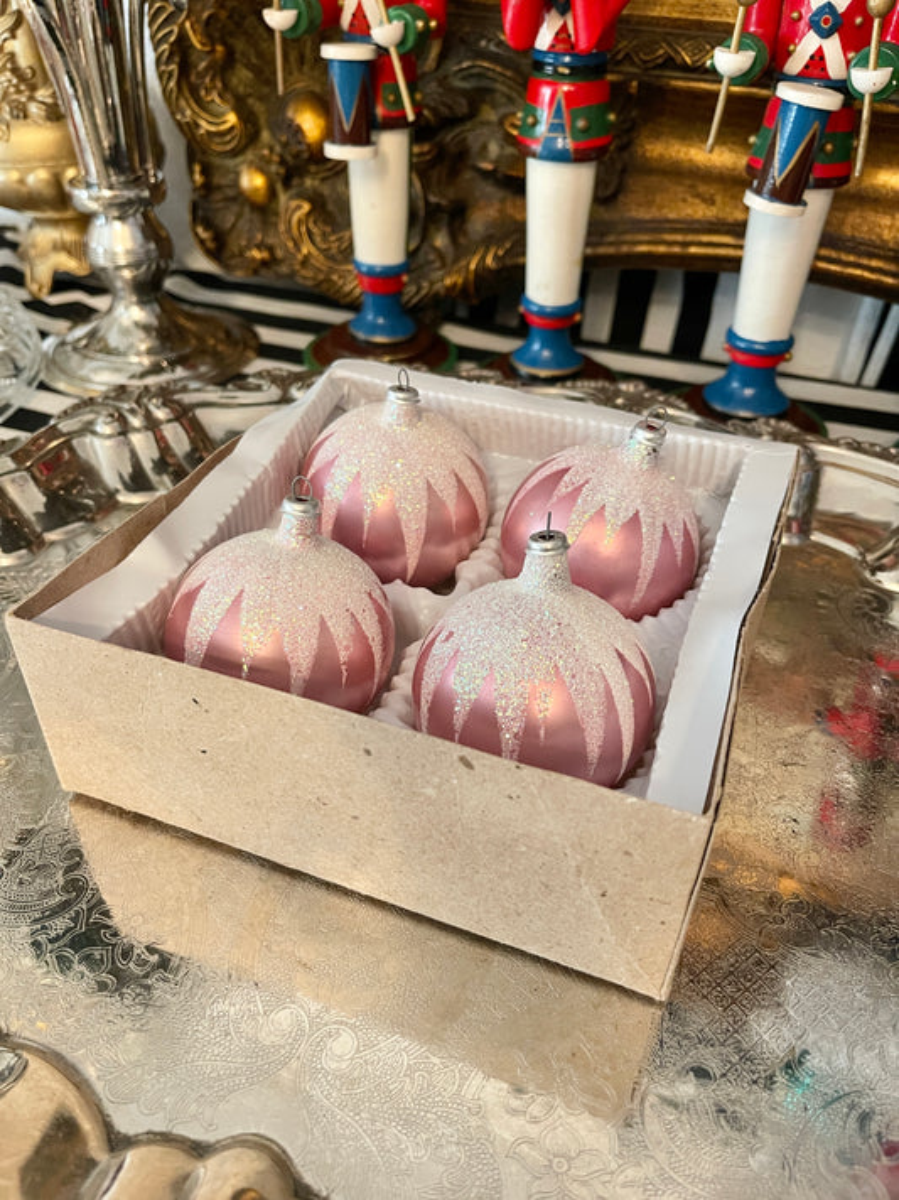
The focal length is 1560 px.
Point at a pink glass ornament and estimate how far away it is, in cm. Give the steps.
Pixel: (540, 672)
Opposite edges: (436, 625), (651, 726)
Size in the image = √((651 - 436)² + (726 - 625)²) = 238 px
True size ≈ 5.7 cm
Distance from the camera = focal length × true size / size in the image = 1560 × 5.7 / 238 = 37.4 cm
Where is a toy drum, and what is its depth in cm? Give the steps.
Pixel: (349, 98)
Opposite edges: (349, 43), (349, 157)
Size in the image = 157 - 43 = 114 px
True size ≈ 4.2 cm
Distance from the camera = focal length × true size / size in the image = 1560 × 4.2 / 114 = 57.5 cm
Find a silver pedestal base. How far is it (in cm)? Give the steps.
Pixel: (149, 348)
Opposite edges: (44, 360), (255, 336)
Size in the image = √((255 - 44)² + (360 - 336)²) = 212 px
True size ≈ 8.9 cm
Distance from the camera = focal length × true size / size in the image = 1560 × 8.9 / 212 = 65.5 cm
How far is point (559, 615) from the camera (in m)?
0.37
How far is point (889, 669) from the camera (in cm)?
46.4
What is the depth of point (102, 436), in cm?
52.9
